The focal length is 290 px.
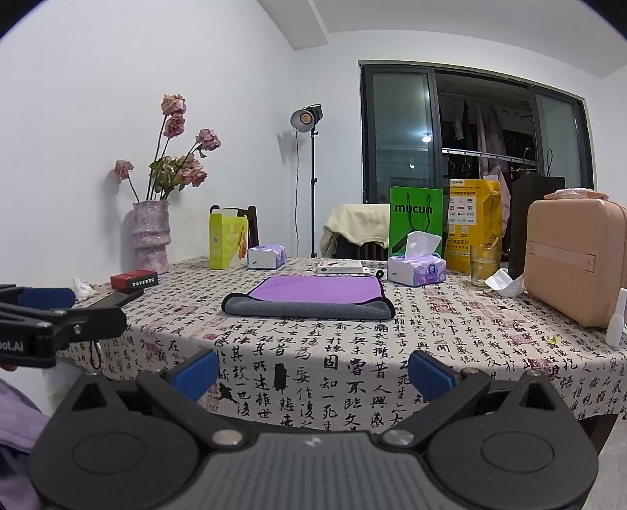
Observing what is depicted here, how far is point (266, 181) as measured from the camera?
184.0cm

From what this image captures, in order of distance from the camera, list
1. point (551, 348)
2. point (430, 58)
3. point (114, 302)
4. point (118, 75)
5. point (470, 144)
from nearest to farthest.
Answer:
1. point (551, 348)
2. point (114, 302)
3. point (118, 75)
4. point (430, 58)
5. point (470, 144)

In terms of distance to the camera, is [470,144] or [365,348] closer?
[365,348]

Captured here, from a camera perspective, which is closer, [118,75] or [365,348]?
[365,348]

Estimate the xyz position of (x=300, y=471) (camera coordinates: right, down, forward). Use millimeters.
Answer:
(-3, 35, 45)

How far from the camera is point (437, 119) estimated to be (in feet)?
6.626

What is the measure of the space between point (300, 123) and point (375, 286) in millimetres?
1703

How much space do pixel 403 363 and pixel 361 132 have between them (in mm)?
2253

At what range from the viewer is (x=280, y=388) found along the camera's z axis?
0.366 metres

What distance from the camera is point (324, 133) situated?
2.175 metres

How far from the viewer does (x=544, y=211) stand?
47.5 centimetres

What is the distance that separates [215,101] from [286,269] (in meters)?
0.987

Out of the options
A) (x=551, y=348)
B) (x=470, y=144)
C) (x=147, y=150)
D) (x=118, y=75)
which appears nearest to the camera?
(x=551, y=348)

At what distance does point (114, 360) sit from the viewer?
0.456 meters

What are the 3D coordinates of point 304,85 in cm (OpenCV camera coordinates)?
(-9.2, -171.0, 210.8)

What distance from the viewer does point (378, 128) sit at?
2198 mm

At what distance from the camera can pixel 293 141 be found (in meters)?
2.193

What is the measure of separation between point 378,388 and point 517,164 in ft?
11.175

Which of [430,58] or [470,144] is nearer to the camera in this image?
[430,58]

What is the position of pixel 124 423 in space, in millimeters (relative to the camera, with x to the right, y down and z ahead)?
(-44, 32, 50)

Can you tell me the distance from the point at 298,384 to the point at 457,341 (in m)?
0.227

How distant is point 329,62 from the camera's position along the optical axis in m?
2.017

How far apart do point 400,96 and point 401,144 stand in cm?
45.6
